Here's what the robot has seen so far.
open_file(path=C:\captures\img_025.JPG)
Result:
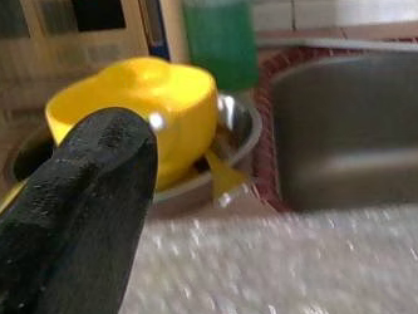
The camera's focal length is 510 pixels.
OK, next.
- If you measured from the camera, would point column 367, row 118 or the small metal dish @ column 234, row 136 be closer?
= small metal dish @ column 234, row 136
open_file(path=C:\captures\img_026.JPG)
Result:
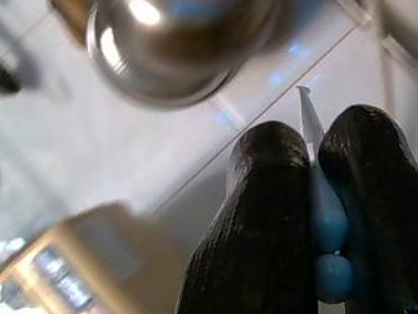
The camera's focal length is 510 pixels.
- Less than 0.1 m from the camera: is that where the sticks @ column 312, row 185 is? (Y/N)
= Y.
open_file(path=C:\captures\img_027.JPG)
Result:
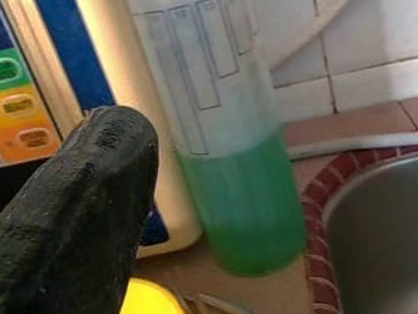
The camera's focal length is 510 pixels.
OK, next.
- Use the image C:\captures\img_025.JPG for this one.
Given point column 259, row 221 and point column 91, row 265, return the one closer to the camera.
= point column 91, row 265
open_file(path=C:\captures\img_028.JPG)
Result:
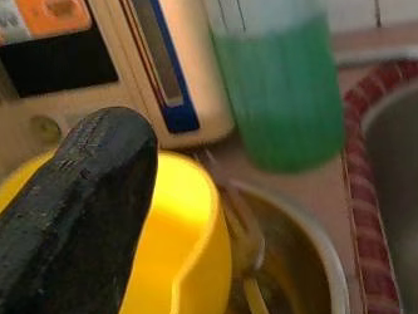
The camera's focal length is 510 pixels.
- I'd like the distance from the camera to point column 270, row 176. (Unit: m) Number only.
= 0.282
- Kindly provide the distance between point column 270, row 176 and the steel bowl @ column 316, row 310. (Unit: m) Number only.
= 0.111
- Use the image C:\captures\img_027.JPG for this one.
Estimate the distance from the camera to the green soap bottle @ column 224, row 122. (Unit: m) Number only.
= 0.257
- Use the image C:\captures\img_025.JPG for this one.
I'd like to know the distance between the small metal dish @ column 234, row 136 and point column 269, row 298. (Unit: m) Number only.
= 0.161
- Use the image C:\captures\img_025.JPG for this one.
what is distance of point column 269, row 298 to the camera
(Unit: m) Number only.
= 0.221
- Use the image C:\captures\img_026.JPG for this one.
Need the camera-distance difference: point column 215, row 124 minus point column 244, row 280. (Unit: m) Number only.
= 0.469
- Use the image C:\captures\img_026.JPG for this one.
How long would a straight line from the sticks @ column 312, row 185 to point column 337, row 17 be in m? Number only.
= 0.460
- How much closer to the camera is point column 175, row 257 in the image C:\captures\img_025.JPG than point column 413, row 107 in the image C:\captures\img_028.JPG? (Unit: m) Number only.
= 0.090
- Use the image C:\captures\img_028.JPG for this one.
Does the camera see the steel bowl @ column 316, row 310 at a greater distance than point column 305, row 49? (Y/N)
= N.
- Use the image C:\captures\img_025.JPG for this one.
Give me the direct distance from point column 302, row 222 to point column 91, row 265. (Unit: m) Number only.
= 0.192
